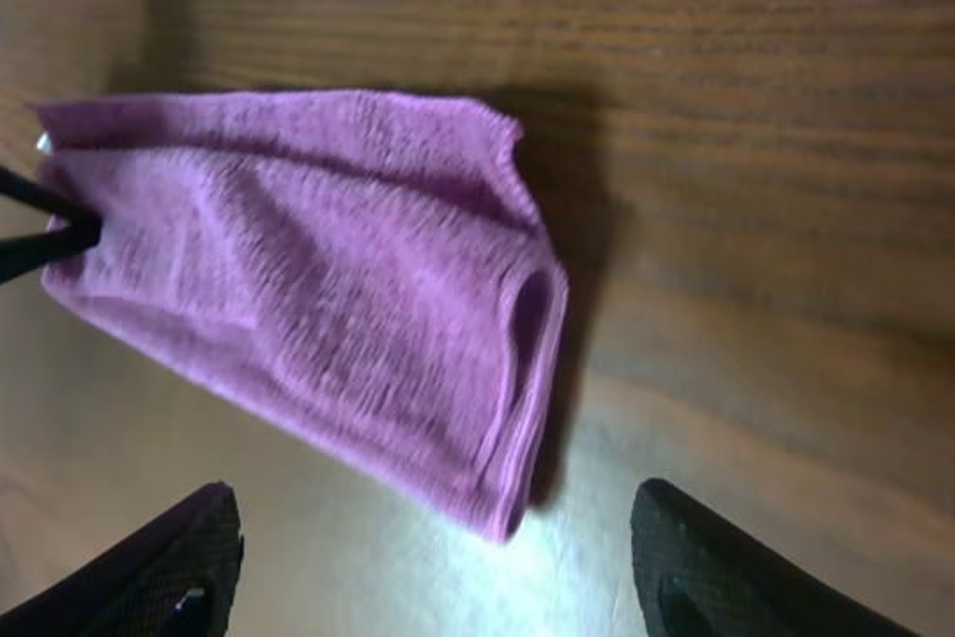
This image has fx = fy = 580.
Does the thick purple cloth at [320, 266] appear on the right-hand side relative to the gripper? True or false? false
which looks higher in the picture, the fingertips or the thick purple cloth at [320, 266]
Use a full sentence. The thick purple cloth at [320, 266] is higher in the picture.
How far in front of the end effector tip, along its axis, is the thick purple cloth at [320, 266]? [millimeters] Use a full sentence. Along the tool axis, the thick purple cloth at [320, 266] sits beyond the tool tip by 116 mm.
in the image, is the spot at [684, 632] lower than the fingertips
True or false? True.
